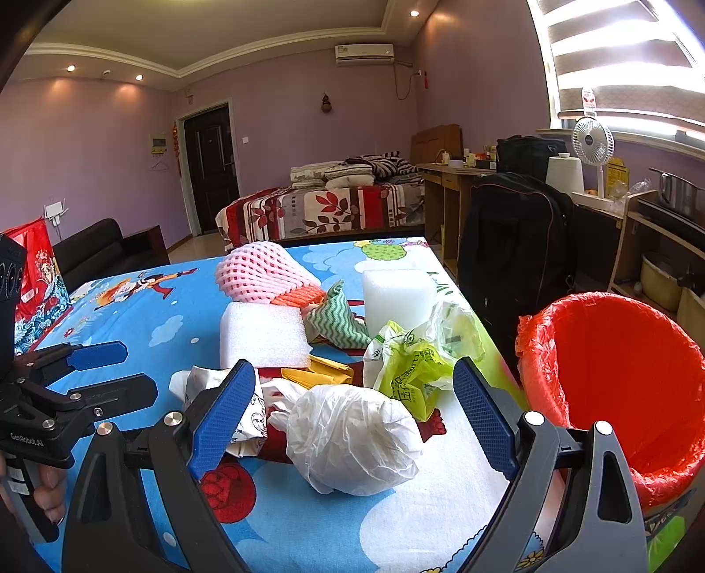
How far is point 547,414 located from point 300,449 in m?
0.17

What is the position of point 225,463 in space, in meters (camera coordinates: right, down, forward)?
(-0.098, 0.130, 0.159)

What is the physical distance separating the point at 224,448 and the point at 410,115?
3.98 m

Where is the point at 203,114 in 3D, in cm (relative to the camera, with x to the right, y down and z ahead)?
(-231.6, -270.9, 303.5)

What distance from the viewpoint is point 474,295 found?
1008 millimetres

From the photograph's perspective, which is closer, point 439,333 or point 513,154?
point 439,333

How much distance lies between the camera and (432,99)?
2446 mm

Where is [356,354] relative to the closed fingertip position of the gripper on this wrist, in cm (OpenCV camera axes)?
(0.0, 2.6, 13.9)

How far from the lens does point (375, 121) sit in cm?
315.7

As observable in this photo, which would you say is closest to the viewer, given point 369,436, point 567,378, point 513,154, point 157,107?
point 369,436

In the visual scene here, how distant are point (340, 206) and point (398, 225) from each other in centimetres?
52.3

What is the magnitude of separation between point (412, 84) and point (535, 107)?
2684 mm

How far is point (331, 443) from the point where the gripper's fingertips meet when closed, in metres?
0.04

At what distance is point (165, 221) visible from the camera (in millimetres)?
3105

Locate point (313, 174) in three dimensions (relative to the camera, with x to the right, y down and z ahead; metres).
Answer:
(-0.488, -1.381, 2.990)

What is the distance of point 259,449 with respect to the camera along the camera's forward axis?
163 millimetres

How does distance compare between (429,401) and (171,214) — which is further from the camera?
(171,214)

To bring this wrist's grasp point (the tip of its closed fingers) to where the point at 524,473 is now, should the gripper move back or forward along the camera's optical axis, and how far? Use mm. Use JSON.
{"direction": "back", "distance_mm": 83}

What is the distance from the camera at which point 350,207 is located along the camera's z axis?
224.0 cm

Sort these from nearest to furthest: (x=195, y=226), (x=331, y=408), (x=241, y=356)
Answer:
(x=331, y=408) → (x=241, y=356) → (x=195, y=226)

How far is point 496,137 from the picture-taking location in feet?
4.73

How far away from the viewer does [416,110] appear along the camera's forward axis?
3069 millimetres

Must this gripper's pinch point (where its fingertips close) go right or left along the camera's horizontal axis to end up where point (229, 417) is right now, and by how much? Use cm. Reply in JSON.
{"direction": "left", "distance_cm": 4.6}

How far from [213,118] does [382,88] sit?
8.235 feet

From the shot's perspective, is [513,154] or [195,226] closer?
[513,154]

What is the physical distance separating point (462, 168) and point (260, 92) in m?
3.28

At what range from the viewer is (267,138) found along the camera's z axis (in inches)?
127.91
